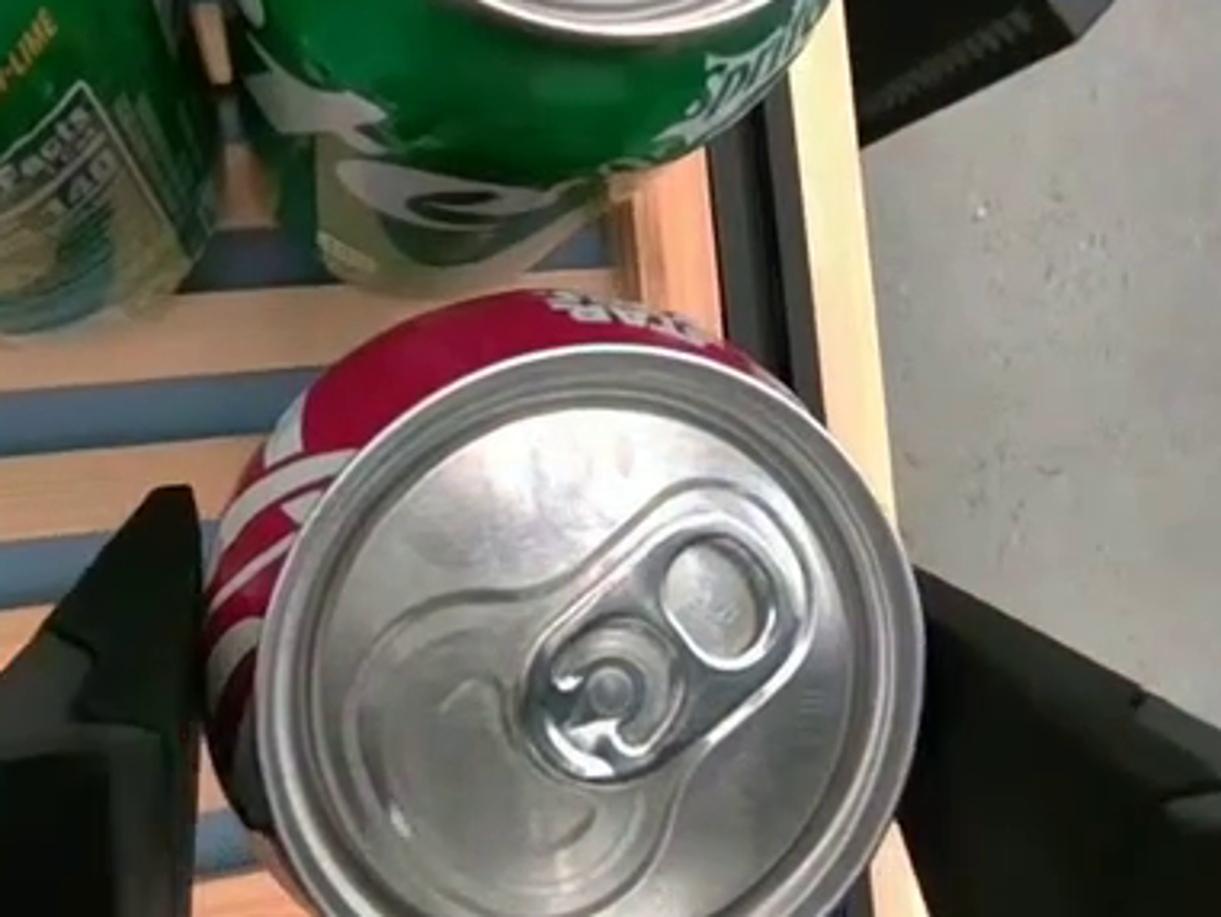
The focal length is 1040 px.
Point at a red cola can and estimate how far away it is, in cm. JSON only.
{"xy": [565, 652], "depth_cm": 7.9}
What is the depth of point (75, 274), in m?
0.128
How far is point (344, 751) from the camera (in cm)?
7.7
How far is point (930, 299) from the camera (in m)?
1.116
